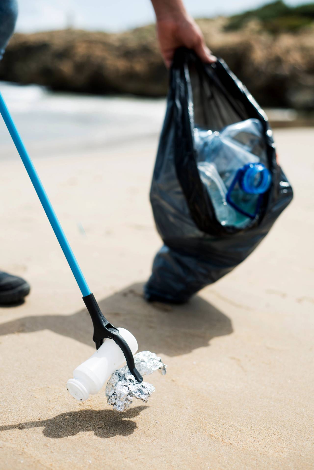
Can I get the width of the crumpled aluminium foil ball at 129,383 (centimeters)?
7.0 cm
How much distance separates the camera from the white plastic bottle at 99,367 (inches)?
43.2 in
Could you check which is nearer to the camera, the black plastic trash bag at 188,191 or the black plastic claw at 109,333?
the black plastic claw
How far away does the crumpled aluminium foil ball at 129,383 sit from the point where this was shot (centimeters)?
111.6 cm
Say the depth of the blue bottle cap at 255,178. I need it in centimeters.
142.1 cm
